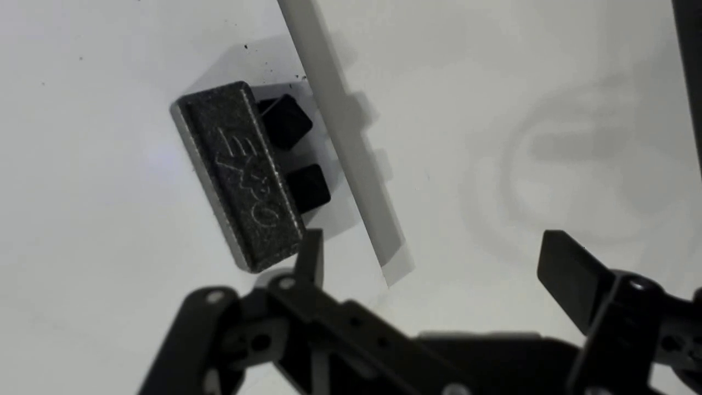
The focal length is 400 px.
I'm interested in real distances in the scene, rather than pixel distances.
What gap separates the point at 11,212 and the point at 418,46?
34.5 cm

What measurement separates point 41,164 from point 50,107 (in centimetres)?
3.5

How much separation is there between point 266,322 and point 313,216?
21.4 centimetres

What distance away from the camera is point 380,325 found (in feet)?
0.297

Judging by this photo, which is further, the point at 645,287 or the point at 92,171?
the point at 92,171

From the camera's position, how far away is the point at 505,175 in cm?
45.0

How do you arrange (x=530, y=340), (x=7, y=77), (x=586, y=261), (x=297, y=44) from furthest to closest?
(x=297, y=44)
(x=7, y=77)
(x=586, y=261)
(x=530, y=340)

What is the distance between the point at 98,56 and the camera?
25.8cm

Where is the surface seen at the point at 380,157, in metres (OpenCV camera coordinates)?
(0.024, -0.039, 0.378)

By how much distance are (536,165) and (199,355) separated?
1.497 feet

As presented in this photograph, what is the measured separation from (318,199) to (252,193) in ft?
0.181

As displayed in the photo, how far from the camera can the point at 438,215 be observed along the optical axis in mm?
413

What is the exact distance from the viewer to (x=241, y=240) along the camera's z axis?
0.273 m

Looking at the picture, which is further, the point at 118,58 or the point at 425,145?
the point at 425,145

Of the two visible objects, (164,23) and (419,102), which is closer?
(164,23)

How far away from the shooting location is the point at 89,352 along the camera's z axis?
0.839 ft

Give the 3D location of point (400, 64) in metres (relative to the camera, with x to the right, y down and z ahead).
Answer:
(0.043, -0.129, 0.385)

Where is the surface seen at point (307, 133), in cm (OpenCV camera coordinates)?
(-3.8, -5.2, 32.2)

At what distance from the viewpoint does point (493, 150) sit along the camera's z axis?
44.3 centimetres

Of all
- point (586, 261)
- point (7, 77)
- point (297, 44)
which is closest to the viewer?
point (586, 261)

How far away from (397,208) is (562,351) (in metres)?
0.300

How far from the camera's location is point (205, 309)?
0.334 feet

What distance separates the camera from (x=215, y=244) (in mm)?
290
